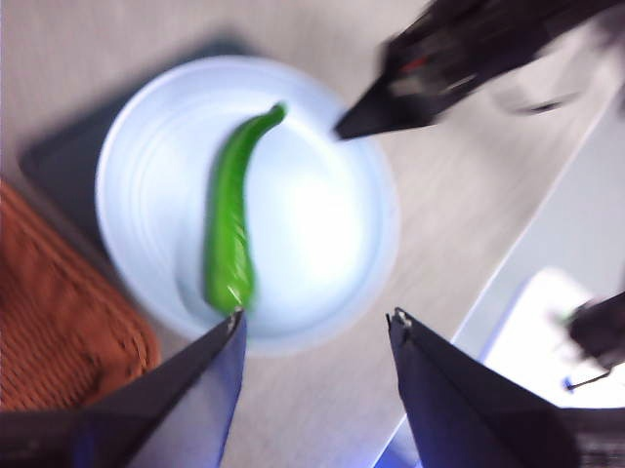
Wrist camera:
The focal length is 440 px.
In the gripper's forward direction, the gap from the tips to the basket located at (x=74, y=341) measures 172mm.
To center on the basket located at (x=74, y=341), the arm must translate left.
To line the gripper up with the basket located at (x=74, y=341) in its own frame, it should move 185mm to the left and 122mm down.
